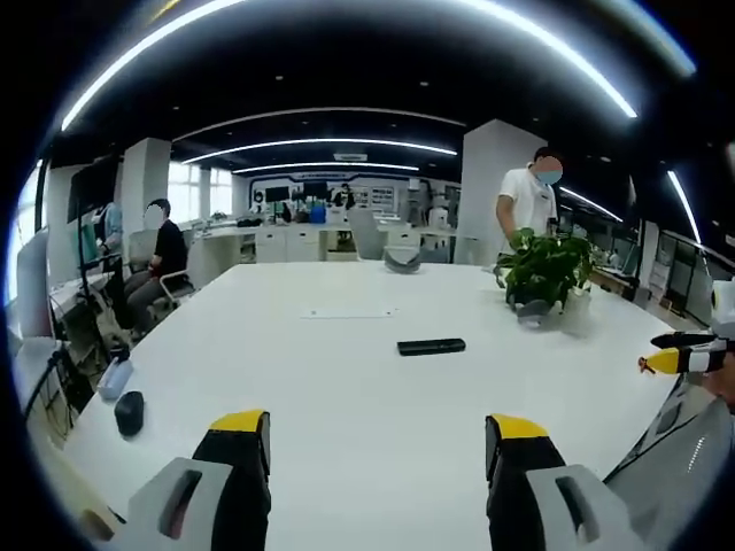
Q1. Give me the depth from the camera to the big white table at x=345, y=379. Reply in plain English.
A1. About 40.0 centimetres from the camera.

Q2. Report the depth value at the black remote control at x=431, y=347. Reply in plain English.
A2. I'd estimate 49.6 centimetres.

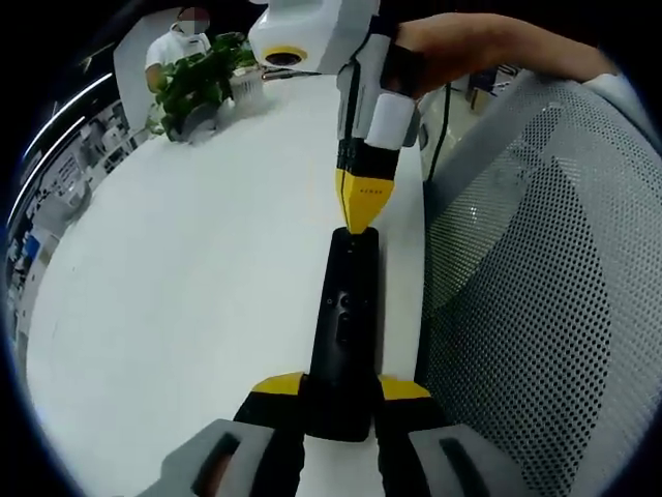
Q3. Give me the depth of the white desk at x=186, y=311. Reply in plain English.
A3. About 14.3 centimetres from the camera.

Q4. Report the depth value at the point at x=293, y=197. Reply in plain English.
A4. I'd estimate 21.5 centimetres.

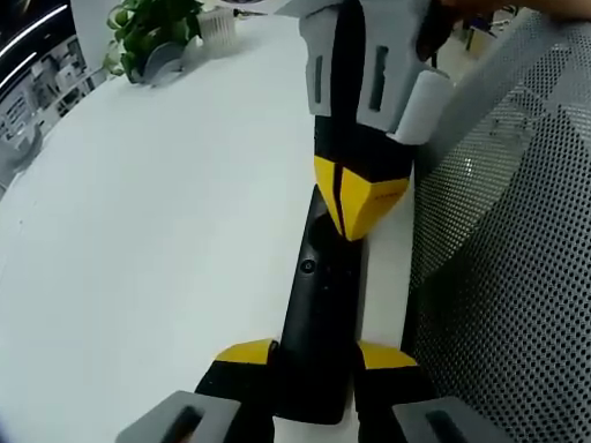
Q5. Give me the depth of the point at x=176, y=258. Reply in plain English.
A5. About 16.2 centimetres from the camera.

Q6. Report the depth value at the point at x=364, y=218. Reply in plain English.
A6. I'd estimate 12.2 centimetres.

